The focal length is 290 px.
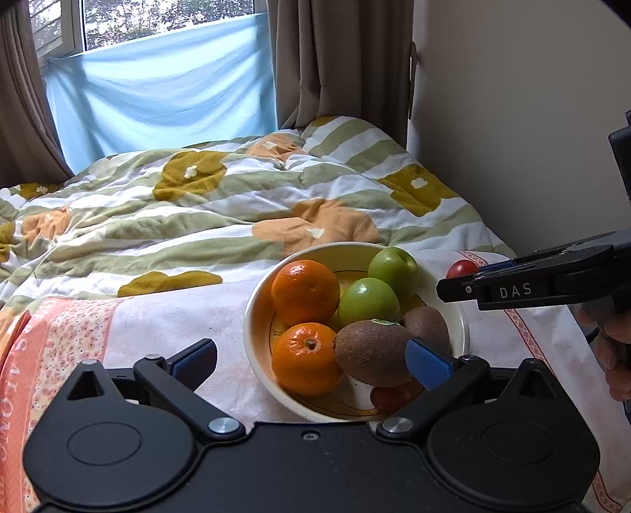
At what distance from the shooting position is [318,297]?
0.816 feet

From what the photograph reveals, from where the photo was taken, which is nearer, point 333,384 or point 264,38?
point 333,384

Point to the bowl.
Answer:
(256,312)

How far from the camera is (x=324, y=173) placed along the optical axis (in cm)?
80.2

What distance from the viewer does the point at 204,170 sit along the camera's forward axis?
82.1cm

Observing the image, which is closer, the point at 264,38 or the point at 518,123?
the point at 518,123

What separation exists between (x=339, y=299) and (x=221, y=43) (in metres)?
1.38

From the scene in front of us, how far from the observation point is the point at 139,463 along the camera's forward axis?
0.04 m

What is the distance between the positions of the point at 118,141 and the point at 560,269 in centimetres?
165.1

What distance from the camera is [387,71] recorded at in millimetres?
1069

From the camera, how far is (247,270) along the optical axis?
1.941 feet

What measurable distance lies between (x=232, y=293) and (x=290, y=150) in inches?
33.81

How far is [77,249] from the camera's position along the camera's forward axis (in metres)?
0.64

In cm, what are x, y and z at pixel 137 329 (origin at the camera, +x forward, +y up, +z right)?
(27.8, -6.1, -19.0)

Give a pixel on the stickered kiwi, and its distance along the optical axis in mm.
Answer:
(373,353), 188 mm

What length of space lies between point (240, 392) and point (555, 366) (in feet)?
1.09

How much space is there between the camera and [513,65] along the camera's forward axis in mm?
563

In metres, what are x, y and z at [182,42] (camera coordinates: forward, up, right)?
(0.932, 1.060, -0.588)

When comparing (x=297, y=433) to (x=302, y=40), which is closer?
(x=297, y=433)
